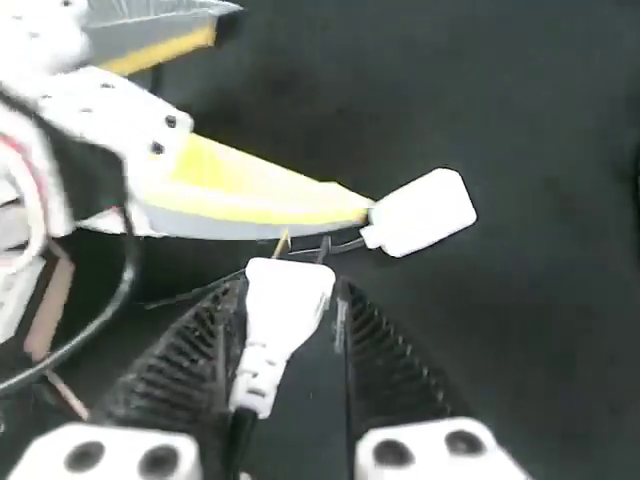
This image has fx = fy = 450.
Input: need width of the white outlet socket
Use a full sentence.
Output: The span of the white outlet socket from edge to edge is 3.3 cm.
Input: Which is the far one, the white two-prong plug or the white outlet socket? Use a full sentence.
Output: Between the white two-prong plug and the white outlet socket, the object deeper in the scene is the white outlet socket.
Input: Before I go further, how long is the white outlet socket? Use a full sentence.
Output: In real life, the white outlet socket is about 5.8 cm long.
